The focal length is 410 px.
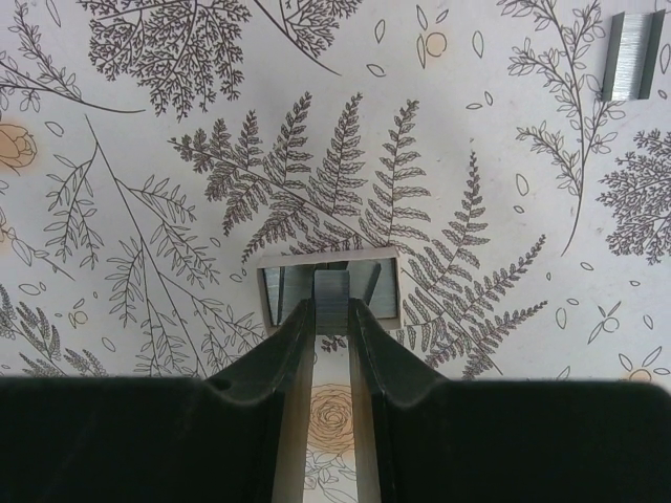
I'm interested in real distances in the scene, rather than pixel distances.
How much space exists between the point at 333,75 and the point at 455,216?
0.07m

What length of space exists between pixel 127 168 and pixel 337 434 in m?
0.15

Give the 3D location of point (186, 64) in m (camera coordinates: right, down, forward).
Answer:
(-0.052, -0.067, 0.143)

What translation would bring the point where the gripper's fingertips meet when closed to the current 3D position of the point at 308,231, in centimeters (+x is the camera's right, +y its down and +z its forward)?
(-0.9, -2.9, 1.2)

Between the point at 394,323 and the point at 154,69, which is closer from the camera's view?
the point at 154,69

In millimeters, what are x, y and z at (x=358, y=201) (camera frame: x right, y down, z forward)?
(8, -21, 156)

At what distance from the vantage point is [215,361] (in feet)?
0.60

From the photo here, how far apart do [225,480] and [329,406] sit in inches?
5.98

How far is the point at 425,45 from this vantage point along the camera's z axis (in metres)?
0.14

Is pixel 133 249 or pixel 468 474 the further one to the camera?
pixel 133 249

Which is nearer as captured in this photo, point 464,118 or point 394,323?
point 464,118

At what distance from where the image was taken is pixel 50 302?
17.6 centimetres

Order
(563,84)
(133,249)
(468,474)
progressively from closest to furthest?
1. (468,474)
2. (563,84)
3. (133,249)

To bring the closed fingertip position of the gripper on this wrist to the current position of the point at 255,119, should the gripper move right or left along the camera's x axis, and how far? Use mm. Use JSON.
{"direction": "left", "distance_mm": 28}

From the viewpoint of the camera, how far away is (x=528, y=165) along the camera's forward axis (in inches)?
5.89

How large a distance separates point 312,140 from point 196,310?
0.282 feet

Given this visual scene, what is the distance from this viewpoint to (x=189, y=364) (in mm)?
183

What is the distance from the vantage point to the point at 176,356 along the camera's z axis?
0.598ft

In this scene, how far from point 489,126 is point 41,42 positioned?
0.16 m

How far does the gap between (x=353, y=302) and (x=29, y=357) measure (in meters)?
0.16

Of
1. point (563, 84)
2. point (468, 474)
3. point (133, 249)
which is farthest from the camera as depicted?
point (133, 249)

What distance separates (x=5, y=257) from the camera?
0.17 metres

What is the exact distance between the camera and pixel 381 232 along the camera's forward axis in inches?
6.30

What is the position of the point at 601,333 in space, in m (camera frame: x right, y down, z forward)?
(0.111, 0.032, 0.170)

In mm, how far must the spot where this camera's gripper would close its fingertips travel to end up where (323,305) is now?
5

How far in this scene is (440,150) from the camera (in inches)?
5.87

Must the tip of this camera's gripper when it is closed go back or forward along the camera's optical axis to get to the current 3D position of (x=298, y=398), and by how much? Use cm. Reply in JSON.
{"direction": "back", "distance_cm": 7.0}
